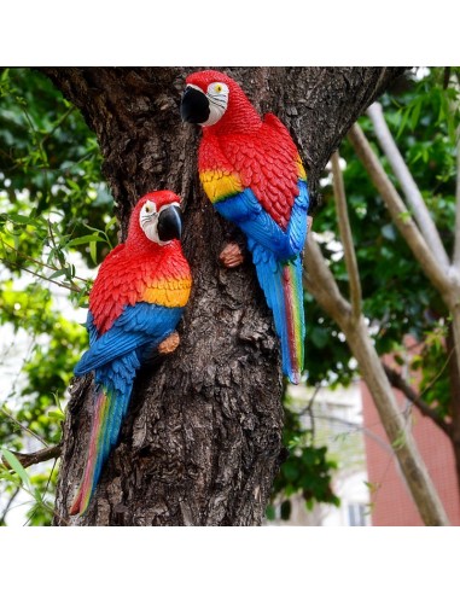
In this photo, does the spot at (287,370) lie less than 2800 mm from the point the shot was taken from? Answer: Yes
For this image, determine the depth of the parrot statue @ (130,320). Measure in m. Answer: 1.118 m
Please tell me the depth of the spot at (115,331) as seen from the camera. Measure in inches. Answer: 44.0 in
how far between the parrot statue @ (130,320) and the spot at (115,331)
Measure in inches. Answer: 0.7 in
